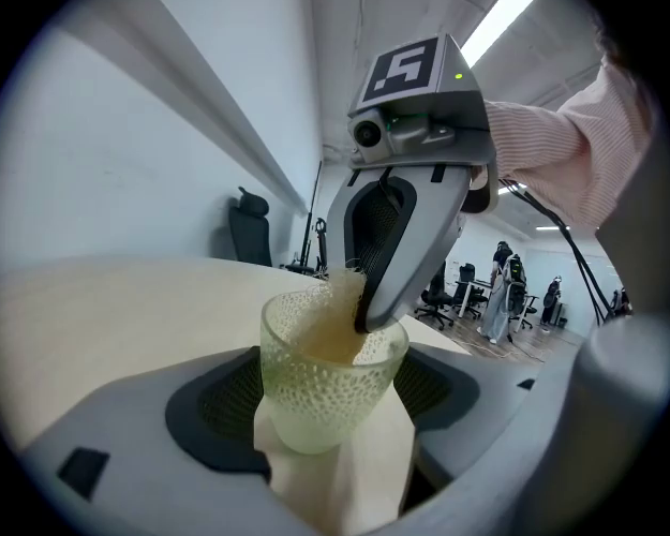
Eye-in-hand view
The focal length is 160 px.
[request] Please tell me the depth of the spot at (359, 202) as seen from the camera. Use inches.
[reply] 4.9 inches
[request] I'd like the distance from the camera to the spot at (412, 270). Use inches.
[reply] 3.6 inches
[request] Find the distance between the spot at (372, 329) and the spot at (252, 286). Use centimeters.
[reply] 35.4 centimeters
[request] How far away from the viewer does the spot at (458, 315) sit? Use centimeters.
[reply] 265.3 centimeters
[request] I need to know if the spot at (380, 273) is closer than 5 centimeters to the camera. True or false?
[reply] false
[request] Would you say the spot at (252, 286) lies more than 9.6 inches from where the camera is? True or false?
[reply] true
